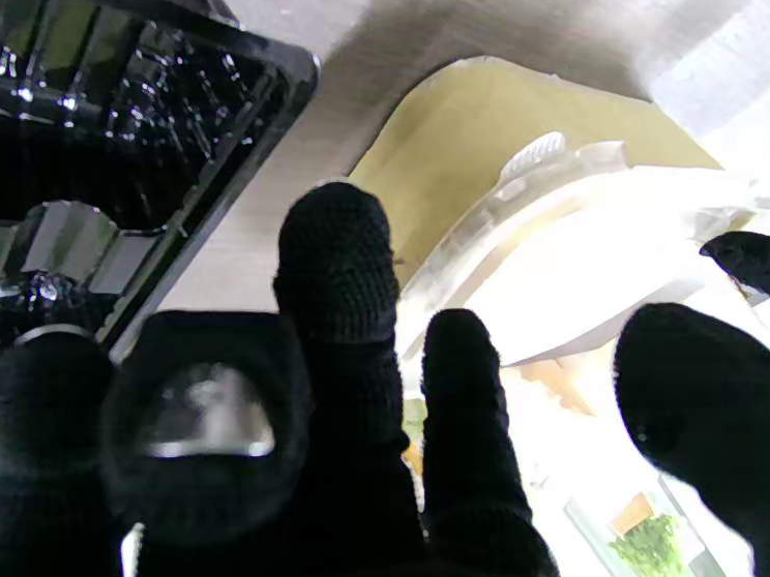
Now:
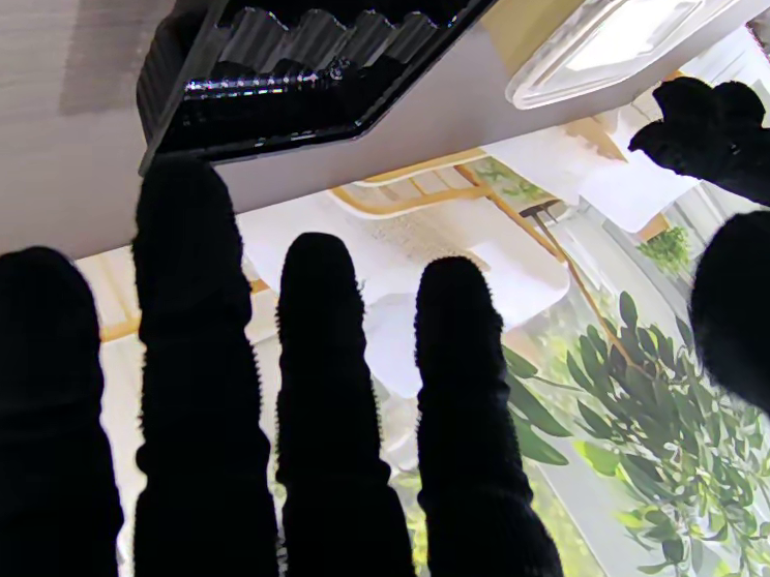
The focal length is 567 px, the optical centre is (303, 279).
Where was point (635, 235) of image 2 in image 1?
[609, 524]
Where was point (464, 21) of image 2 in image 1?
[192, 226]
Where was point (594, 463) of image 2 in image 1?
out of view
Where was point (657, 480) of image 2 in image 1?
out of view
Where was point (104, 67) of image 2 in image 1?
out of view
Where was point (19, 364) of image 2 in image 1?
on the gripper
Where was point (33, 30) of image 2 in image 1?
out of view
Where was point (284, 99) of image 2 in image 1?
out of view
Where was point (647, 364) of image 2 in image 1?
out of view
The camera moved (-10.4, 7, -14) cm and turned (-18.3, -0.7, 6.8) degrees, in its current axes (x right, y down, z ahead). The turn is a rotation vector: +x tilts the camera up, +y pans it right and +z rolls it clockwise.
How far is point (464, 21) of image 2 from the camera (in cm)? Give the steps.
Match in image 1: (192, 226)
Lens distortion: small
Corrected for the turn = (192, 226) rotated by (18.3, 0.7, -6.8) degrees = (173, 47)
Parallax in x = 173 - 464 = -291 px
Pixels from centre = 173 - 303 = -130 px
Depth = (focal length * move right - pixels from centre * move ahead) / parallax = (567 * (-10.4) - (-130) * (-14)) / (-291) = (-5896.8 - 1820) / (-291) = -7716.8 / (-291) = 26.5 cm
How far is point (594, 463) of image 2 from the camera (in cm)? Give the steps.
Match in image 1: out of view, so can't triangulate
Depth ~ 46.5 cm
